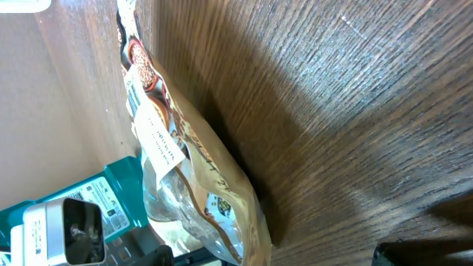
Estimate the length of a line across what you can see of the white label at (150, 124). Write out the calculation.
Physical span ≈ 5.3 cm
Edge pixels: (128, 70), (170, 170)
Span in pixels = √((170 − 128)² + (170 − 70)²) = 108 px
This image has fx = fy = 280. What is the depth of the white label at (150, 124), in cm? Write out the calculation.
Depth = focal length × physical span / span in pixels = 280 × 5.3 / 108 = 13.7 cm
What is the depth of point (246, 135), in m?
0.124
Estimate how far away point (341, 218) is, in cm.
10.2
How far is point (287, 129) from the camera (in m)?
0.102
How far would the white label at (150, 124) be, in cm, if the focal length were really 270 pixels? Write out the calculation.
Depth = focal length × physical span / span in pixels = 270 × 5.3 / 108 = 13.2 cm
